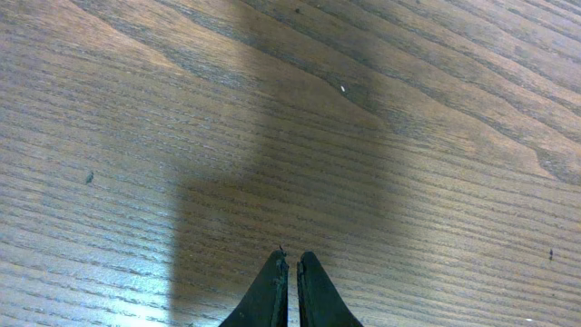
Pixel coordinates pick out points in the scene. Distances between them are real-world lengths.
spatial distance pixel column 542, row 74 to pixel column 148, row 32	183 millimeters
3D distance between pixel column 556, row 203 and pixel column 93, row 176	203 millimeters
pixel column 342, row 295 depth	119 millimeters
measured depth of pixel column 542, row 74	145 millimeters
pixel column 556, row 203/pixel column 93, row 176 farther from lens	pixel column 556, row 203
depth to pixel column 154, row 125	111 millimeters
pixel column 132, row 200 depth (from camera)	108 millimeters
